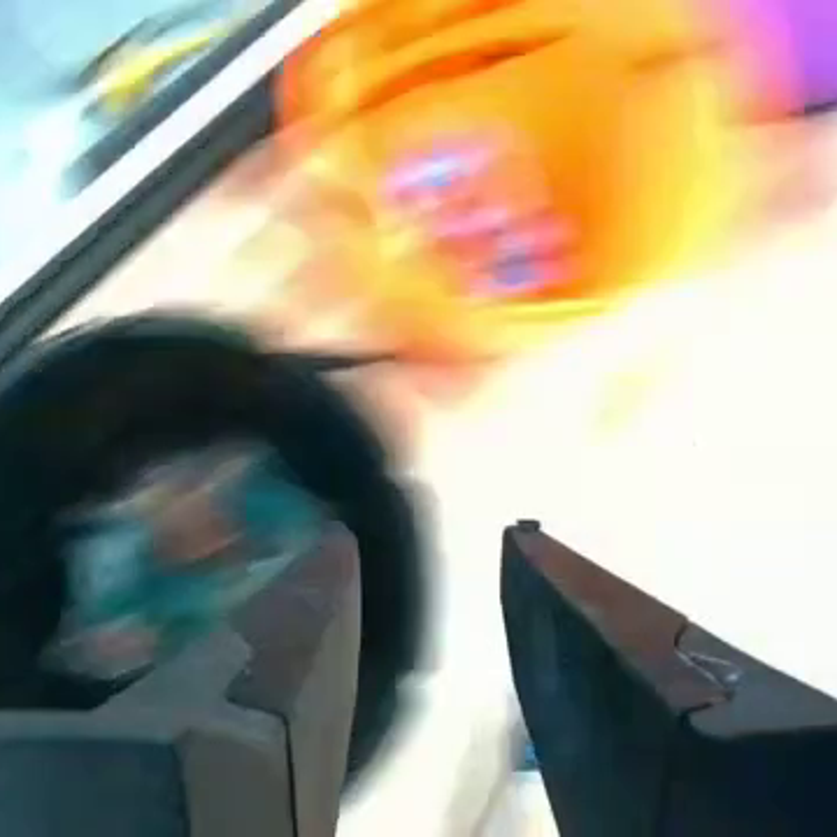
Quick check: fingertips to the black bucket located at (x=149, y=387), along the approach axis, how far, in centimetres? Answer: About 19.3 cm.
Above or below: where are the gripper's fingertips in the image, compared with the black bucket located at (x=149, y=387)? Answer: The gripper's fingertips appear below the black bucket located at (x=149, y=387) in the image.
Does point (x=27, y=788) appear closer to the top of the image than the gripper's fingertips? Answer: No.
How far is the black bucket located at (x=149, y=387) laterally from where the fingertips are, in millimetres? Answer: Probably 97 mm left.
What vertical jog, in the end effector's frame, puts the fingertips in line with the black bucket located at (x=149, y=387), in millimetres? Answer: Shift 33 mm down.
